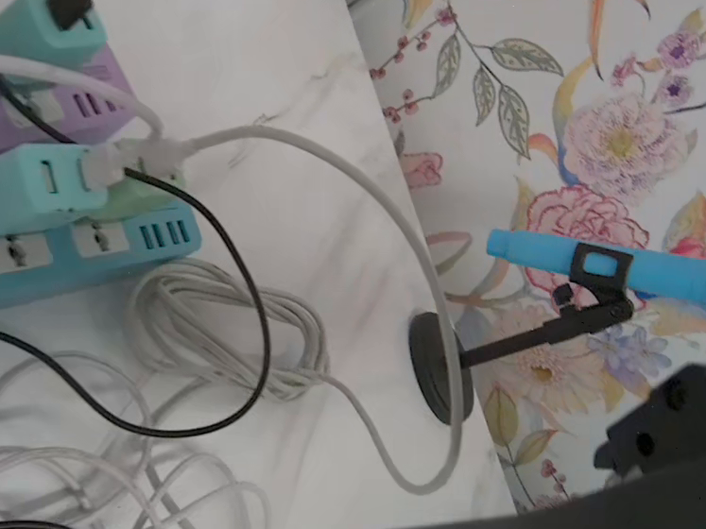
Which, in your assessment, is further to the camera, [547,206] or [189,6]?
[547,206]

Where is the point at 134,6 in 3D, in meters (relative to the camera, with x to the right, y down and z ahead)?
(-0.159, -0.173, 0.445)

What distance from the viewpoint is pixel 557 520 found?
0.453 ft

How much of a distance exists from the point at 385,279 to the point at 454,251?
220 mm

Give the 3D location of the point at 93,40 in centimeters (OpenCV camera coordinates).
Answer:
(-12.0, -9.6, 28.0)

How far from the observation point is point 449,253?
33.64 inches

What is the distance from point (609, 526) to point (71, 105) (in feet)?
0.970

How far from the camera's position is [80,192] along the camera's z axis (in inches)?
9.57

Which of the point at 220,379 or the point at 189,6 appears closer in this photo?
the point at 220,379

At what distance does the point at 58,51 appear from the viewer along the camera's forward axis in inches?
10.40

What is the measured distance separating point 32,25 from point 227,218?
21.5 cm

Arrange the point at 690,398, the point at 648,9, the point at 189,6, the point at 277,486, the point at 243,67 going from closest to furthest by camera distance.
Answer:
the point at 690,398
the point at 277,486
the point at 189,6
the point at 243,67
the point at 648,9

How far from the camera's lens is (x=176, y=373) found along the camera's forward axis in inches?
13.85

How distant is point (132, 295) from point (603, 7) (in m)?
0.659

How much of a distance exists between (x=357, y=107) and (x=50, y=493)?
0.568 m

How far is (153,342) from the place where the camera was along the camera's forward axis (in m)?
0.345

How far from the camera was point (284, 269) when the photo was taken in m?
0.499

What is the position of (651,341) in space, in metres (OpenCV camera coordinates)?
(0.321, 0.081, 0.753)

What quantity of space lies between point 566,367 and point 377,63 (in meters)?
0.446

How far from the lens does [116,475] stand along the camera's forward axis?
27.7 centimetres

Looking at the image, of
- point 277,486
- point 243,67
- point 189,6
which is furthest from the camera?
point 243,67

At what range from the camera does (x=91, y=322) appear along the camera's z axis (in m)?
0.317

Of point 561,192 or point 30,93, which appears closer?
point 30,93
